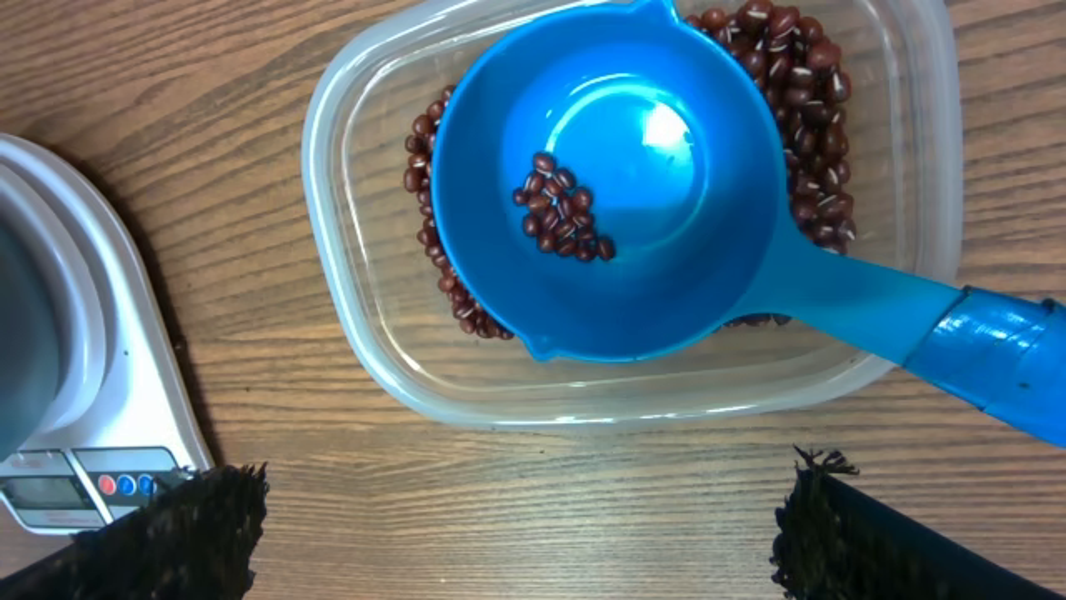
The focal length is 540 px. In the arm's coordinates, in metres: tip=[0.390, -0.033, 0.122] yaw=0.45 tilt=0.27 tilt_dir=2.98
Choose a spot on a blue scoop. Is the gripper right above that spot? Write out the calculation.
Blue scoop: pixel (608, 89)
Where the gripper would land: (575, 368)
Offset right in the image ≈ 0.003 m
Offset up in the image ≈ 0.075 m
Image right, in the arm's axes = (cos(yaw), sin(yaw)) = (cos(0.45), sin(0.45)) = (0.900, 0.435)
Image up, in the arm's axes = (-sin(yaw), cos(yaw)) = (-0.435, 0.900)
Move = offset right × image right + offset up × image up = 0.003 × (0.900, 0.435) + 0.075 × (-0.435, 0.900) = (-0.030, 0.069) m
New position = tip + move = (0.390, -0.033) + (-0.030, 0.069) = (0.360, 0.036) m
Distance to move = √((-0.030)² + 0.069²) = 0.075 m
Lined up (within 0.02 m)? 0.075 ≥ 0.02, so no
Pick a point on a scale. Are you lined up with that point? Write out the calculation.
Scale: pixel (112, 444)
Where the gripper would land: (575, 368)
Offset right in the image ≈ -0.244 m
Offset up in the image ≈ -0.090 m
Image right, in the arm's axes = (cos(yaw), sin(yaw)) = (cos(0.45), sin(0.45)) = (0.900, 0.435)
Image up, in the arm's axes = (-sin(yaw), cos(yaw)) = (-0.435, 0.900)
Move = offset right × image right + offset up × image up = -0.244 × (0.900, 0.435) + (-0.090) × (-0.435, 0.900) = (-0.180, -0.187) m
New position = tip + move = (0.390, -0.033) + (-0.180, -0.187) = (0.210, -0.220) m
Distance to move = √((-0.180)² + (-0.187)²) = 0.260 m
Lined up (within 0.02 m)? 0.260 ≥ 0.02, so no
